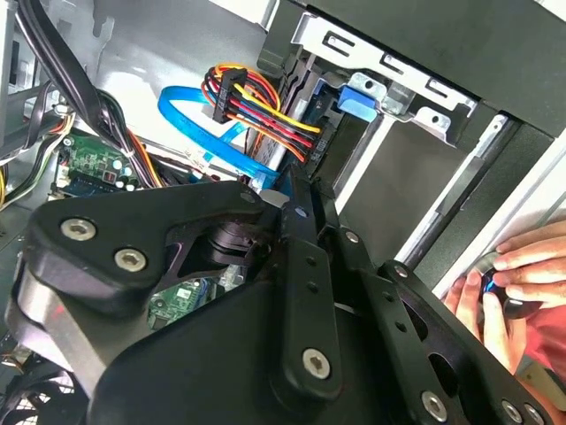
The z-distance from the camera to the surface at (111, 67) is 28.5 cm.
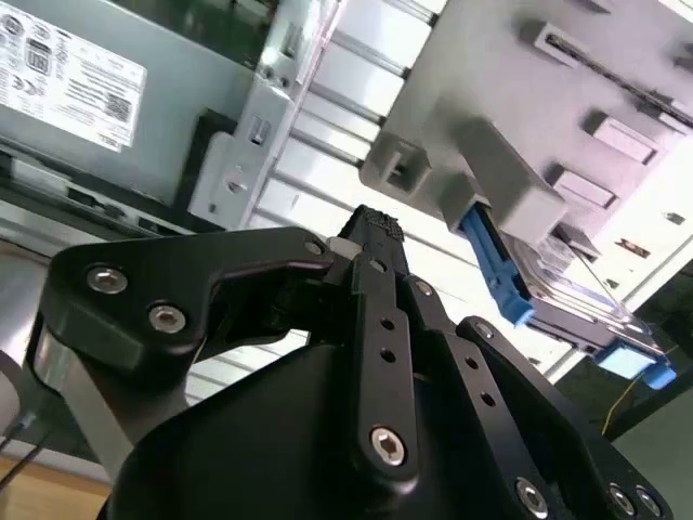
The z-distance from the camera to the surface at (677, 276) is 130.8 cm.
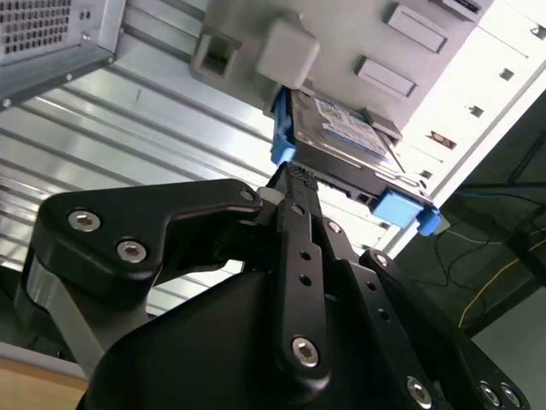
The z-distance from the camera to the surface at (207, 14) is 29.6 cm.
